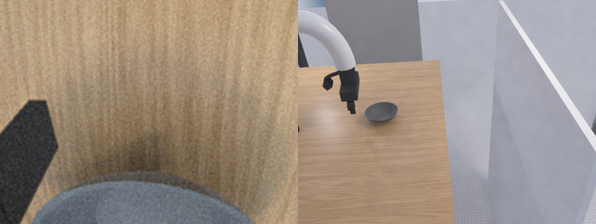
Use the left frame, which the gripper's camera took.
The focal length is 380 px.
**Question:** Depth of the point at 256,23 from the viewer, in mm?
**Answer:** 143 millimetres

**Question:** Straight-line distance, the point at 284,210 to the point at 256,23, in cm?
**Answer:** 10.7 centimetres

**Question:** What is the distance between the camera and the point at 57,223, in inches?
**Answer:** 7.5 inches

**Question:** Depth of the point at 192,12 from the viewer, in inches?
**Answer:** 5.7 inches

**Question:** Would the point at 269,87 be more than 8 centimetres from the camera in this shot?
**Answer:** yes

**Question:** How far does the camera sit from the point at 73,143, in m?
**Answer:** 0.186 metres

